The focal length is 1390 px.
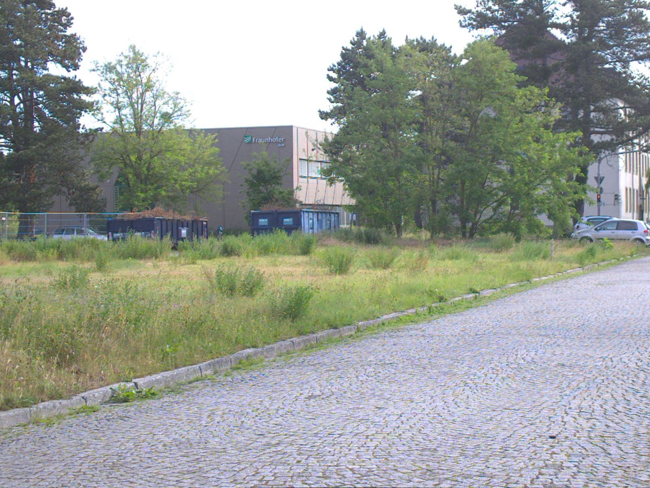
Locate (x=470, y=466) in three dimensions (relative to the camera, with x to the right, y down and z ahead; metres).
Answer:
(0.92, 1.40, 8.83)

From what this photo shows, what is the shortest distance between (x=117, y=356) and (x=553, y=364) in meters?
4.54

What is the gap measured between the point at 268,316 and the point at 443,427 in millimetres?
8715

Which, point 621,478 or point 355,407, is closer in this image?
point 621,478

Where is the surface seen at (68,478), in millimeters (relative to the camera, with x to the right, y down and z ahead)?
(-1568, 1422, 8553)

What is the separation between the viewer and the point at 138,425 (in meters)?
10.9

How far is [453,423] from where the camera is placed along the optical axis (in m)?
10.6

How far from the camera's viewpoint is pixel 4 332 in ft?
49.1

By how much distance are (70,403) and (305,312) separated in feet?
24.9

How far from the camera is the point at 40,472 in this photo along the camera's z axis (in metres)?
8.75

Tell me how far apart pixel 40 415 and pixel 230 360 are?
433 cm

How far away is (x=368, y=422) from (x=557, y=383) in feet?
10.5

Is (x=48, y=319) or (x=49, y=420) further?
(x=48, y=319)

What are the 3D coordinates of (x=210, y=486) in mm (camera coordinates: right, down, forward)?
(-670, 1411, 8177)

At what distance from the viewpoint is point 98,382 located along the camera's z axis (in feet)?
42.9

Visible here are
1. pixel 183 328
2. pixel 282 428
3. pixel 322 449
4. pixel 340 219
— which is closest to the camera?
pixel 322 449

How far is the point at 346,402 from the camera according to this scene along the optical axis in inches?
474

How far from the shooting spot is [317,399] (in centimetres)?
1227

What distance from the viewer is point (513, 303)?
2612 cm

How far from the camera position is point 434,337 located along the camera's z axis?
18788 millimetres

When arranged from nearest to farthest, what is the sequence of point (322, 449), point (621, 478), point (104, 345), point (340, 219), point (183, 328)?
1. point (621, 478)
2. point (322, 449)
3. point (104, 345)
4. point (183, 328)
5. point (340, 219)

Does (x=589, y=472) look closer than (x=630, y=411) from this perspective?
Yes

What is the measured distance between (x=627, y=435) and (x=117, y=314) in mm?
6903
